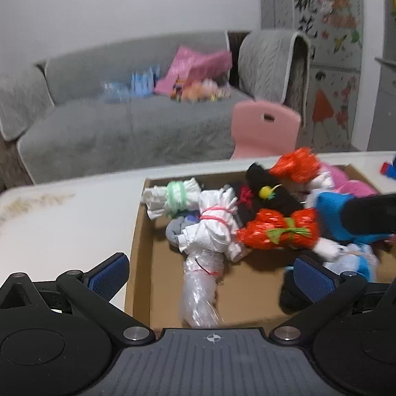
1. How far from the camera would you say the brown cardboard box located at x=142, y=240 is?
A: 26.4 centimeters
B: 53.2 centimeters
A
2. Does the white table located at x=60, y=227 lie farther from the camera than pixel x=334, y=53?
A: Yes
B: No
B
3. How much distance separates the camera from pixel x=118, y=116?
A: 62.3 centimeters
B: 187.6 centimeters
C: 108.1 centimeters
C
4. camera to pixel x=122, y=106 distance pls
A: 252.8 centimeters
B: 116.8 centimeters
C: 546.8 centimeters
B
5. Which is nearer to us in this shot, pixel x=99, y=105 or pixel x=3, y=241?
A: pixel x=99, y=105
B: pixel x=3, y=241
B
6. how far away is pixel x=145, y=48 from the camera in this shot
A: 50.8 centimeters
B: 81.6 centimeters
C: 131.1 centimeters
C
